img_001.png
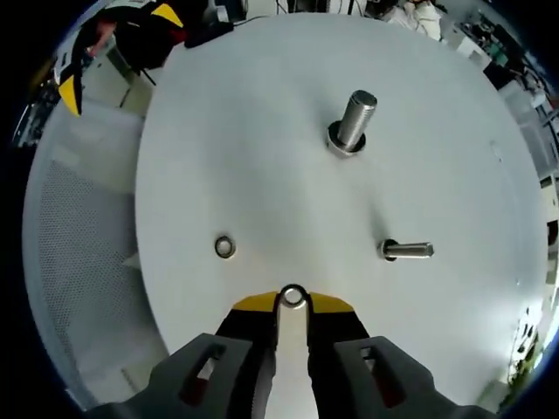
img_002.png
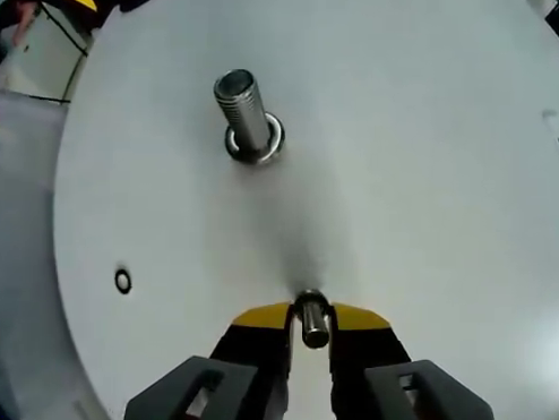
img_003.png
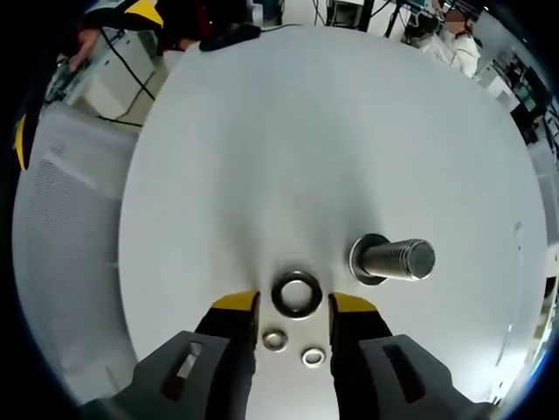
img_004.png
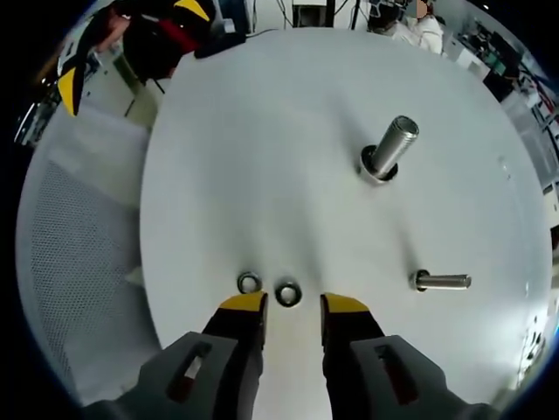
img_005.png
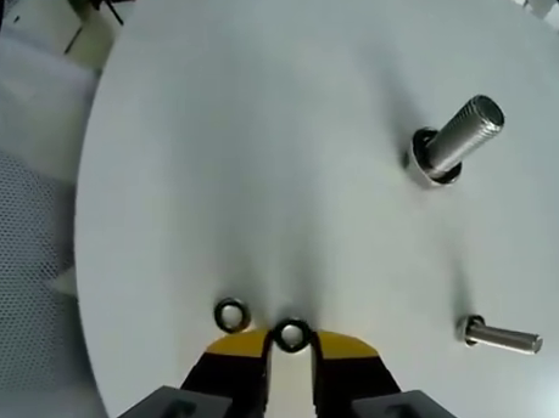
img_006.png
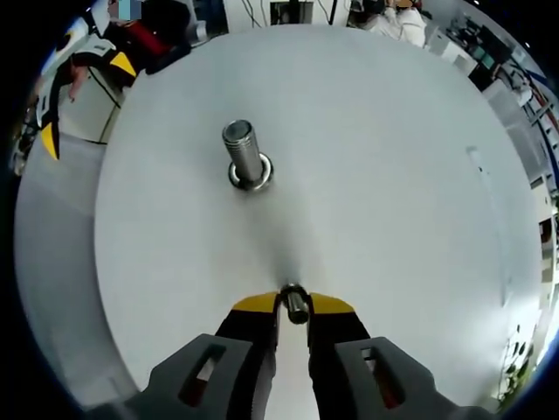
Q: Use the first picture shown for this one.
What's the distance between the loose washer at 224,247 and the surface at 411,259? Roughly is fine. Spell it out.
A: sixteen centimetres
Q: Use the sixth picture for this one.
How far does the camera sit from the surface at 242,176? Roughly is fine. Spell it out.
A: fourteen centimetres
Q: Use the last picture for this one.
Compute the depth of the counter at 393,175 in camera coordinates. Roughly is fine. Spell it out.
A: sixteen centimetres
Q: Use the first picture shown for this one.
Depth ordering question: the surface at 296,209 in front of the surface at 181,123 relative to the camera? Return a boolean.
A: true
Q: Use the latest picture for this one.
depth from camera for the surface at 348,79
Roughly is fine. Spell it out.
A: twenty centimetres
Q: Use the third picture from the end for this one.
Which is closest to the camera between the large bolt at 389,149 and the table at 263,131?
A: the large bolt
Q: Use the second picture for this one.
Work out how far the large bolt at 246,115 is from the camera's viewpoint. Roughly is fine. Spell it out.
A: ten centimetres
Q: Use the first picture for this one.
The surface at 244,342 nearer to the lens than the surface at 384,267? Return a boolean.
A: true
